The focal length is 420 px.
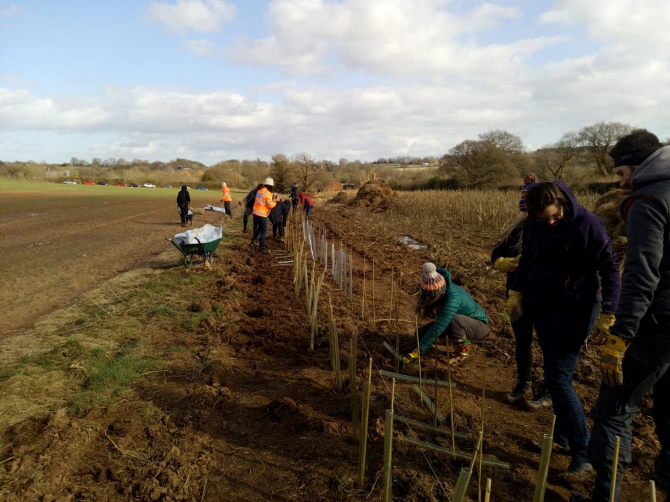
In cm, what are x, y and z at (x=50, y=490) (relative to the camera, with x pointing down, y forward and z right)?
(128, 223, -152)

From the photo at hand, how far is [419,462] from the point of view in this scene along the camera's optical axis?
8.05ft

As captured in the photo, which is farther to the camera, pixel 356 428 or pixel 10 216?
pixel 10 216

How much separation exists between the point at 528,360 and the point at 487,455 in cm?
85

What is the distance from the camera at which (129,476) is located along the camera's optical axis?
2.36m

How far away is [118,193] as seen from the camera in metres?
35.7

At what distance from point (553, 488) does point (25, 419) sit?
3318mm

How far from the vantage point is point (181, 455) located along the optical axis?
2.51m

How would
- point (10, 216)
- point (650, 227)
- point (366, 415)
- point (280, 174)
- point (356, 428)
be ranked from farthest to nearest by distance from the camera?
1. point (280, 174)
2. point (10, 216)
3. point (356, 428)
4. point (366, 415)
5. point (650, 227)

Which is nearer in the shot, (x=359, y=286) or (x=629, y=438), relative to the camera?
(x=629, y=438)

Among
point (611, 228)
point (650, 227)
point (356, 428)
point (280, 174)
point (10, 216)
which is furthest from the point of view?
point (280, 174)

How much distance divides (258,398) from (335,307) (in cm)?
215

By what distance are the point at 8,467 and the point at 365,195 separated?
73.5ft

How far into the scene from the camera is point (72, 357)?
371cm

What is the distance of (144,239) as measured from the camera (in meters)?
11.5

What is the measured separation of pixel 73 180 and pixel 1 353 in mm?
70847

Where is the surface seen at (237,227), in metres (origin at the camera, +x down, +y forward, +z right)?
(-0.77, 13.92, -3.24)

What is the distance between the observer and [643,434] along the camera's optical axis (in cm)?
274

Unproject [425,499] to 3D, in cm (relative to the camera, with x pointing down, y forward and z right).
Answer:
(129, 217, 47)

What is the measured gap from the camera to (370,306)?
18.0 ft

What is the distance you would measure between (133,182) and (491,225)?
60163 mm

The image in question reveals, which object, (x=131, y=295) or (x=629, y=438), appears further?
(x=131, y=295)

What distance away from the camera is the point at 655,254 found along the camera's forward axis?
5.66 feet
